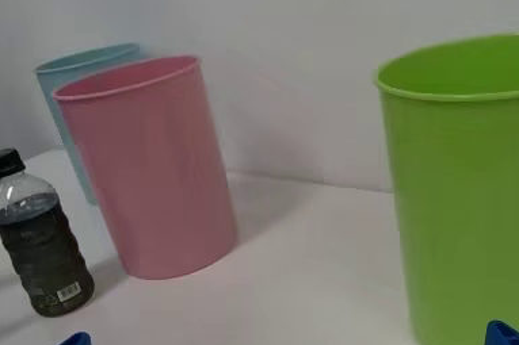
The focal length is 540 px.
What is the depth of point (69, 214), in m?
0.774
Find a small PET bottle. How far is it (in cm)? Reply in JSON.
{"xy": [42, 236], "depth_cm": 51.2}
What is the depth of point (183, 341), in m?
0.477
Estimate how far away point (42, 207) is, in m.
0.511
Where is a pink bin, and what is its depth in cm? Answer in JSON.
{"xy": [151, 161], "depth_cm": 51.9}
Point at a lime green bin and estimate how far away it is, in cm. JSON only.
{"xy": [508, 202], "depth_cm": 30.1}
